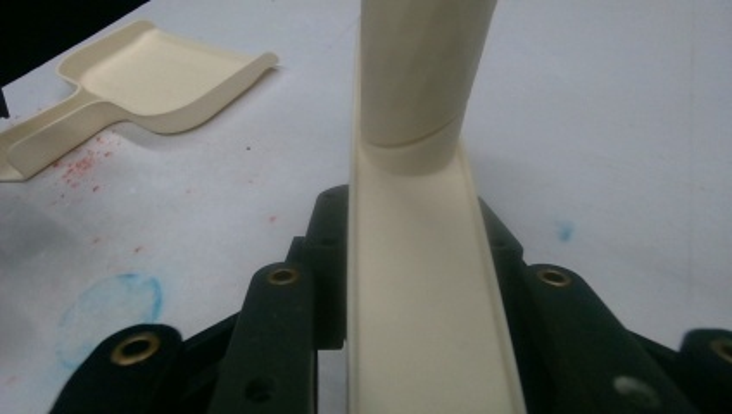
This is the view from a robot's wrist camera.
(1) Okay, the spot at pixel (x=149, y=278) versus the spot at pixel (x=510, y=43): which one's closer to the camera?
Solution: The spot at pixel (x=149, y=278).
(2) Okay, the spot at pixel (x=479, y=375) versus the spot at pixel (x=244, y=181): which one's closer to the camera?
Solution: The spot at pixel (x=479, y=375).
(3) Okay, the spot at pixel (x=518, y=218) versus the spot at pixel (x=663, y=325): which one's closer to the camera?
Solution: The spot at pixel (x=663, y=325).
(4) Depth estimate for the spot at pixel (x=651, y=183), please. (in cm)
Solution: About 17.6 centimetres.
